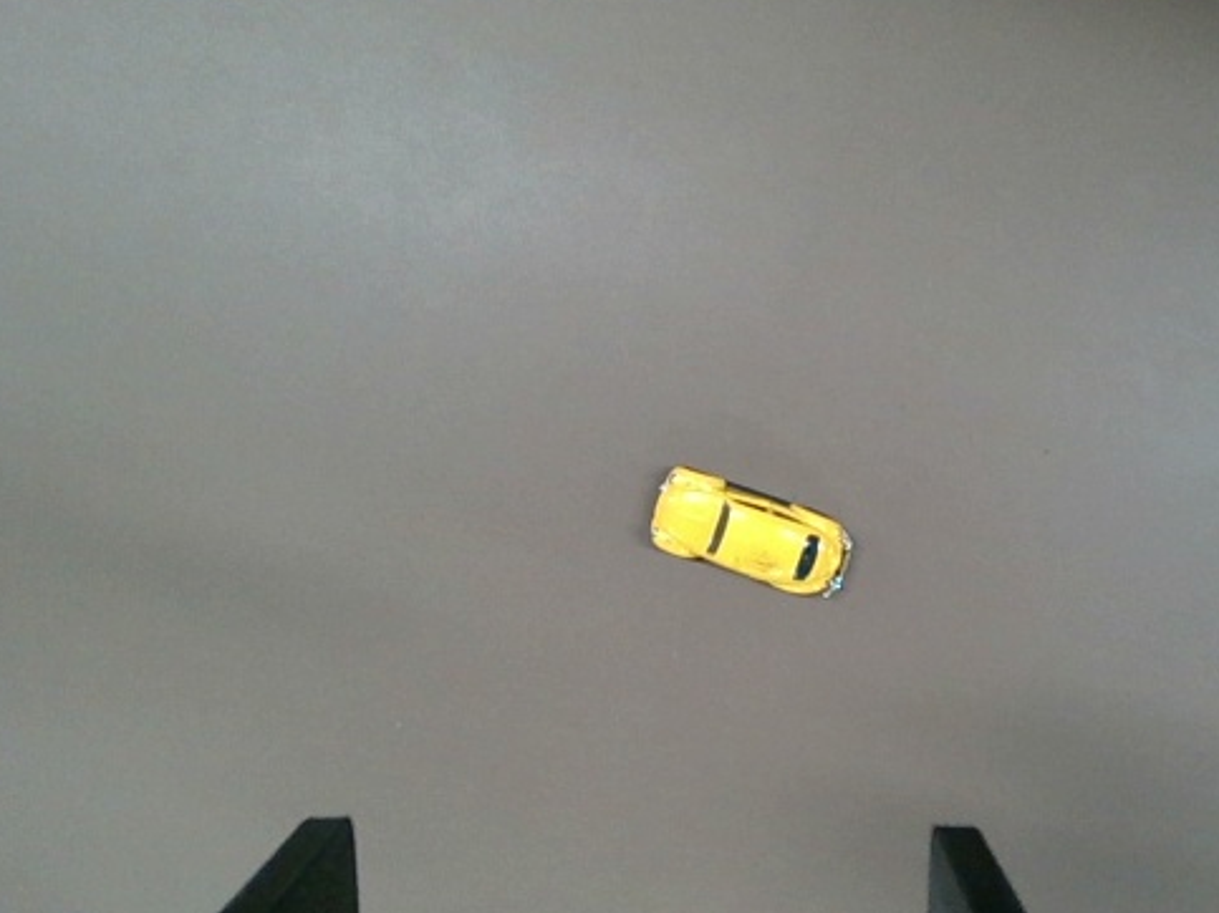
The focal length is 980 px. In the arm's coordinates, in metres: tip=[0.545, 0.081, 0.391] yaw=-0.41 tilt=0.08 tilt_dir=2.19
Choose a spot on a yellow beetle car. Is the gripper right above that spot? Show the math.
Yellow beetle car: pixel (778, 543)
Spot straight below the gripper: (732, 551)
Offset right in the picture ≈ 0.024 m
Offset up in the picture ≈ 0.004 m
Picture right, in the arm's axes = (cos(yaw), sin(yaw)) = (cos(-0.41), sin(-0.41)) = (0.917, -0.399)
Picture up, in the arm's axes = (-sin(yaw), cos(yaw)) = (0.399, 0.917)
Move = offset right × picture right + offset up × picture up = 0.024 × (0.917, -0.399) + 0.004 × (0.399, 0.917) = (0.024, -0.006) m
Goal = tip + move = (0.545, 0.081) + (0.024, -0.006) = (0.569, 0.075) m
Length of the move = √(0.024² + (-0.006)²) = 0.025 m
Lined up (within 0.02 m)? 0.025 ≥ 0.02, so no
